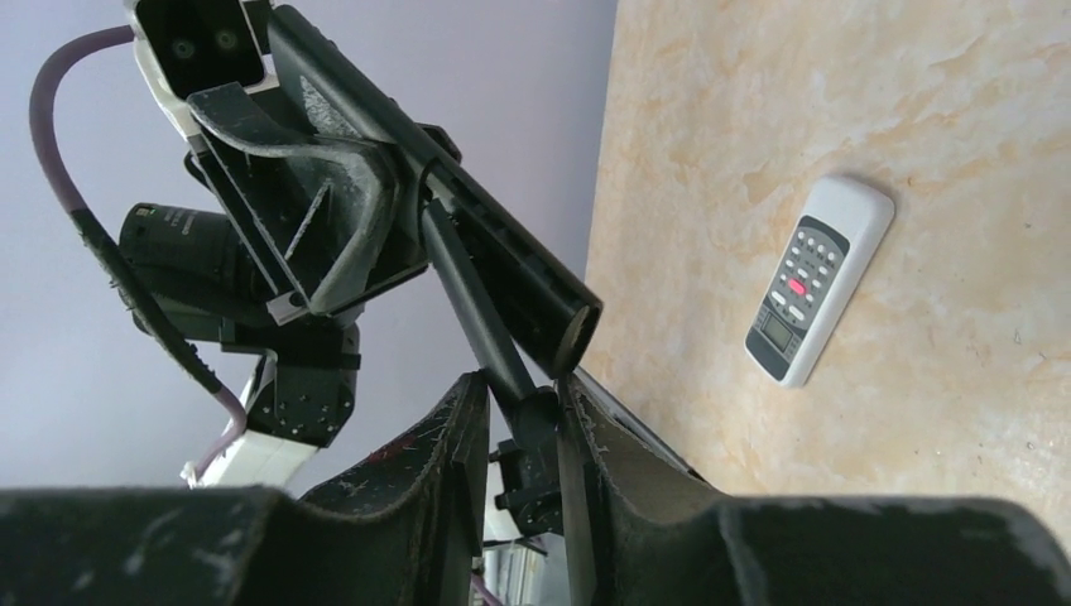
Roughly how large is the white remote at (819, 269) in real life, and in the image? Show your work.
Physical size ≈ 13.0 cm
Endpoints: (768, 372), (862, 184)
Apparent size = sqrt((862 - 768)^2 + (372 - 184)^2) = 210 px
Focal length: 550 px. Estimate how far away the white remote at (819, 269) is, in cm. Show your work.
Depth = focal length * physical size / apparent size = 550 * 13.0 / 210 = 34.0 cm
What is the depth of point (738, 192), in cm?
43.2
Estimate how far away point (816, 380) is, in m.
0.347
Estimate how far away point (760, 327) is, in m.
0.375
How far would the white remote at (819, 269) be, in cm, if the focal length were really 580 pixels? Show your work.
Depth = focal length * physical size / apparent size = 580 * 13.0 / 210 = 35.9 cm
